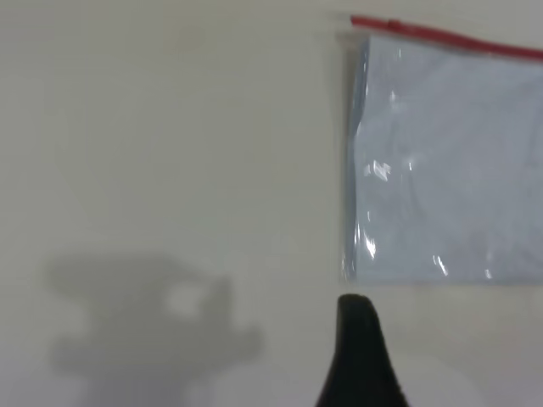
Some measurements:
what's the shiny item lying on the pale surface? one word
Bag

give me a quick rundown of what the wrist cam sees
A shiny grey plastic bag with a red strip along its top edge lies on a pale surface at the right, partly out of frame. A black gripper finger pokes in from the bottom, and a blurry shadow falls on the lower left. The rest of the surface looks clear.

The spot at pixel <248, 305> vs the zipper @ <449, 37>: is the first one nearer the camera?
Yes

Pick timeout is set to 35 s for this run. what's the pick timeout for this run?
35 s

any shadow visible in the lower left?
Yes, there's a soft grey shadow in the lower left.

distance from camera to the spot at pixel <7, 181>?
406 millimetres

